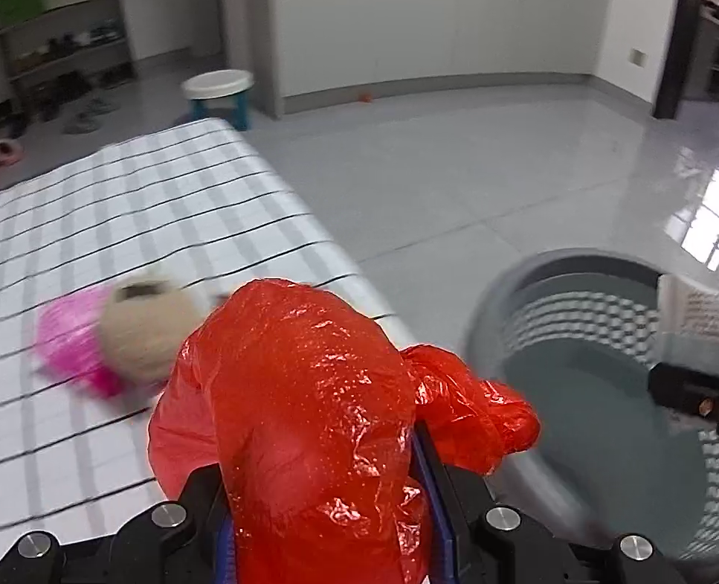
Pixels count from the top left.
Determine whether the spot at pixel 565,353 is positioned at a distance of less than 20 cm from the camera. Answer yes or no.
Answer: no
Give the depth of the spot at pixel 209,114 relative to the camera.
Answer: About 162.6 cm from the camera.
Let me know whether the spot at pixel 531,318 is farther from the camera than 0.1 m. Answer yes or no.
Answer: yes
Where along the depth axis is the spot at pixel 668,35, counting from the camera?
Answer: It's 182.0 cm away.
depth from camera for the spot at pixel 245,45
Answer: About 170.6 cm.
